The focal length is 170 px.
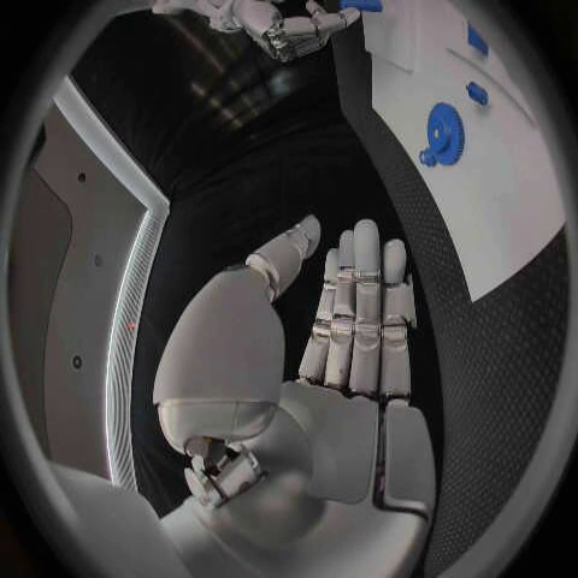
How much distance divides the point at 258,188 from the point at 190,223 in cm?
68.4

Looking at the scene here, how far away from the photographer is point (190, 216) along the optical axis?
125.1 centimetres

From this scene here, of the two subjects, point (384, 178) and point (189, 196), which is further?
point (189, 196)

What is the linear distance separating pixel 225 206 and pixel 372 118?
3.492ft

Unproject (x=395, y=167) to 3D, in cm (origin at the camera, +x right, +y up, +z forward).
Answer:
(21.0, 19.9, 26.2)

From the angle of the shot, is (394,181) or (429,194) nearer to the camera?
(429,194)

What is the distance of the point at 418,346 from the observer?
41.0 cm

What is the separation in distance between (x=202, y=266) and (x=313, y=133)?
108.1 cm

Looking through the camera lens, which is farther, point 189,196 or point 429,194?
point 189,196

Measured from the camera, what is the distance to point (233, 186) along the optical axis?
1115mm

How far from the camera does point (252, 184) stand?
3.415 feet

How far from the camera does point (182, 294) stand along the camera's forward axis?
1.076 m

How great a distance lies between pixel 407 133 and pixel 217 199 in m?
1.292

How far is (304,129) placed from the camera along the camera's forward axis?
989mm

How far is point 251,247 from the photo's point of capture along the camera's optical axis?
91.6cm

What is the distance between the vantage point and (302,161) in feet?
3.060

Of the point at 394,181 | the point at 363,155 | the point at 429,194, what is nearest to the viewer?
the point at 429,194

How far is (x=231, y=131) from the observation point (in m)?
1.027

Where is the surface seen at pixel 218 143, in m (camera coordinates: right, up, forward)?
(-0.613, 0.979, 1.096)

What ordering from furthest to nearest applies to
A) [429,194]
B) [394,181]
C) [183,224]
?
[183,224], [394,181], [429,194]

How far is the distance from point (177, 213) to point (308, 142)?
1354 millimetres

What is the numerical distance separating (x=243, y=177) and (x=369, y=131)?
3.326ft

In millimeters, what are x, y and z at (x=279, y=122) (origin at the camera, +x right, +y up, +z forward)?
(-91, 1019, 1005)
